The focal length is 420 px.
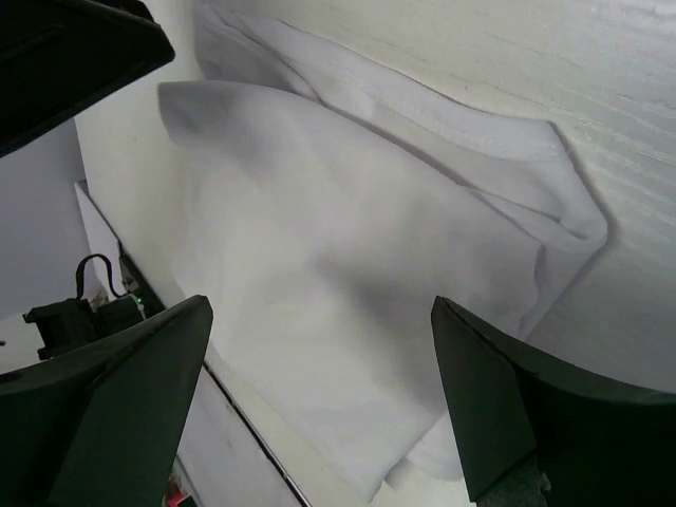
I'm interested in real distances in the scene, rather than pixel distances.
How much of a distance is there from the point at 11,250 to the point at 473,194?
82.8cm

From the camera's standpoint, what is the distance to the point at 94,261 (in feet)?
2.651

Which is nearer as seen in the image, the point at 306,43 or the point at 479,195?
the point at 479,195

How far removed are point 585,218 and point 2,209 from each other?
0.824m

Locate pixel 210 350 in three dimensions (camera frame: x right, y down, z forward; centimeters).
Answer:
(-14.2, 10.0, 45.9)

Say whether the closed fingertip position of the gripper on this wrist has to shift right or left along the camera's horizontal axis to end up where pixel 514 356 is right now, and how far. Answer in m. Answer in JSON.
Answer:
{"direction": "right", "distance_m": 0.045}

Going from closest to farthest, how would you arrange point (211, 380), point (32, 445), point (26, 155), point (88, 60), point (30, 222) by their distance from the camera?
point (32, 445)
point (88, 60)
point (211, 380)
point (26, 155)
point (30, 222)

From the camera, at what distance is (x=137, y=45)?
0.503ft

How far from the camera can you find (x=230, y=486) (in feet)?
1.842

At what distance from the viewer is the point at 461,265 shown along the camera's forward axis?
0.587 ft

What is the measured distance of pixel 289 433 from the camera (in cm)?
36.8

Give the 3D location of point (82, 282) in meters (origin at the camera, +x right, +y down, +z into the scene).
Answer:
(-0.345, 0.030, 0.554)

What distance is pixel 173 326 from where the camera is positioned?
116mm

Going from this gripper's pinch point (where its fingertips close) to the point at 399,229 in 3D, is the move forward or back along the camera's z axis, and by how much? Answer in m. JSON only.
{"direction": "forward", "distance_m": 0.046}

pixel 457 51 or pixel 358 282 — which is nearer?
pixel 457 51

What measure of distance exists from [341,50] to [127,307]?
19.24 inches

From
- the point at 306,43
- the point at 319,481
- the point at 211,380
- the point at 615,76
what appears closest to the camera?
the point at 615,76

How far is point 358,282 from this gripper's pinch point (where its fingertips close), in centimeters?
7.3

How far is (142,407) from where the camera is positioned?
0.098 meters

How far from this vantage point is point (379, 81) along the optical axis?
0.596 ft

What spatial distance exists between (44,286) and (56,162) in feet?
0.863

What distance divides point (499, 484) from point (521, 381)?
0.090 feet

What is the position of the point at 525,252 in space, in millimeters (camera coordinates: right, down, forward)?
(71, -3, 156)

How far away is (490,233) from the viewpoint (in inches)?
6.45

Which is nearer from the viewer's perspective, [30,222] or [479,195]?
[479,195]

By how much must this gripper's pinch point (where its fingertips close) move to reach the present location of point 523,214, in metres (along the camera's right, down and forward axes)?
(0.075, -0.033, 0.002)

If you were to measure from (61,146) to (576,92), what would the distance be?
763mm
